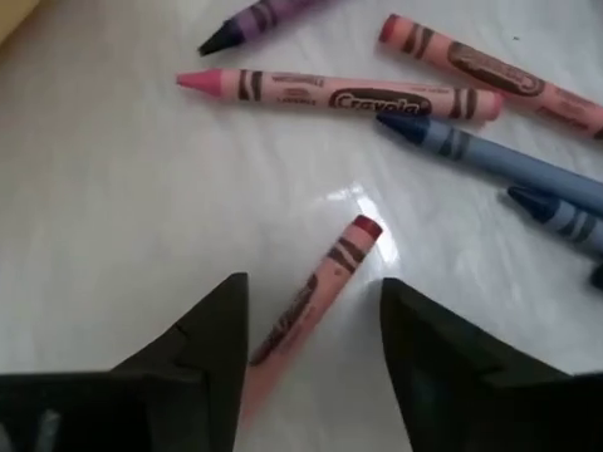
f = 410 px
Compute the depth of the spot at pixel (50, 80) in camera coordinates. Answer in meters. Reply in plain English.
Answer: Measured from the camera, the spot at pixel (50, 80) is 0.116 m away.
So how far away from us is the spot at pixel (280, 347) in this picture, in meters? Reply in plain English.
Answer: The distance between the lens and the spot at pixel (280, 347) is 0.103 m.
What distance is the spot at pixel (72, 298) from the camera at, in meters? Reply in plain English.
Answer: The spot at pixel (72, 298) has a depth from the camera of 0.106 m.
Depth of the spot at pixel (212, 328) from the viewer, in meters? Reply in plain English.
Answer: The camera sees the spot at pixel (212, 328) at a depth of 0.071 m.
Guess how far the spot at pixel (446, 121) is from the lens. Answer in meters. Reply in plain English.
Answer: The spot at pixel (446, 121) is at a depth of 0.119 m.
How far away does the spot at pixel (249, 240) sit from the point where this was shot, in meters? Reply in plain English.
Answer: From the lens, the spot at pixel (249, 240) is about 0.110 m away.
